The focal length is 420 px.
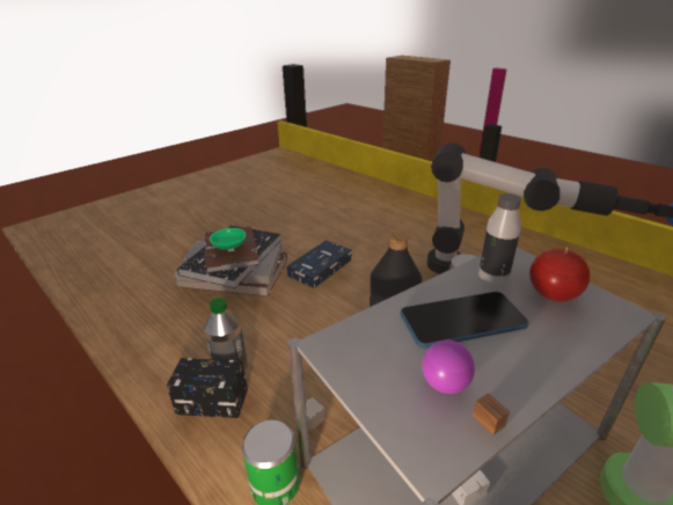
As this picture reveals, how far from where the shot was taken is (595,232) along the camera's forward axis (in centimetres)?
118.0

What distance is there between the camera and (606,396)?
772 millimetres

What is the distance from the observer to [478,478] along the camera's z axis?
1.985 ft

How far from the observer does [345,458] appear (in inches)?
26.67

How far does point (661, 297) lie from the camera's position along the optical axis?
1.015m

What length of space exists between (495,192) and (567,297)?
2.803 ft

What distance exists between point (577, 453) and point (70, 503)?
5.194ft

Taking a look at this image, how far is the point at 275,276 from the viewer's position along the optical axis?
109.9 centimetres

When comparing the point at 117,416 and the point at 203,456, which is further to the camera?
the point at 117,416

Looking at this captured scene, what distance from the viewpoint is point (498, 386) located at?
0.472 m

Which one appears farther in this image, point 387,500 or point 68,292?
point 68,292

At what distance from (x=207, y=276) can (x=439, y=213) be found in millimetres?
594

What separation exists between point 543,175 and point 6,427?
2115mm

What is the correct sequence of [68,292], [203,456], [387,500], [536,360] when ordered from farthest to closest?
1. [68,292]
2. [203,456]
3. [387,500]
4. [536,360]

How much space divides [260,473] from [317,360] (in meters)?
0.193

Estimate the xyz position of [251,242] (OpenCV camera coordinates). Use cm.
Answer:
(-22.4, -2.7, 110.7)

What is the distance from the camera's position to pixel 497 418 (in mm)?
410

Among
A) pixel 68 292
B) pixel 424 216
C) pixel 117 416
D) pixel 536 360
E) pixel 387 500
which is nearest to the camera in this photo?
pixel 536 360

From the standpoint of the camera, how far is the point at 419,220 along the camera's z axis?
1382mm

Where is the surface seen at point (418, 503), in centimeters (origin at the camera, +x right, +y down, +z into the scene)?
(12.0, 36.6, 61.5)

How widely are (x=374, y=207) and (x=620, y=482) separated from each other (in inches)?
40.70

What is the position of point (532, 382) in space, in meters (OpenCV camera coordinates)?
(0.223, 0.148, 0.475)

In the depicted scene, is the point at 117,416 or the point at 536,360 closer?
the point at 536,360
